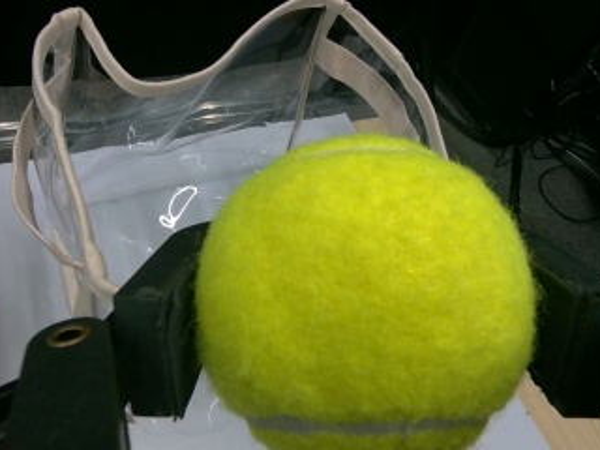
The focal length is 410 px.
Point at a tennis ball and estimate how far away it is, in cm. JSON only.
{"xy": [366, 293], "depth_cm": 5.9}
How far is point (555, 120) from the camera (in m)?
1.61
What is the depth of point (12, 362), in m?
0.31
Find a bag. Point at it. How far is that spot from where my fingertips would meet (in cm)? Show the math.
Where the fingertips would meet: at (350, 248), depth ≈ 11.2 cm
Bag: at (126, 182), depth ≈ 40.6 cm
Forward = object depth - fingertip depth = 40.6 - 11.2 = 29.4 cm
Right of the fingertips ≈ -20.0 cm
Down from the fingertips ≈ -4.8 cm
Distance = √(forward² + right² + down²) = √(29.4² + (-20.0)² + (-4.8)²) = 35.9 cm
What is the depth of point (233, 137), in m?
0.46
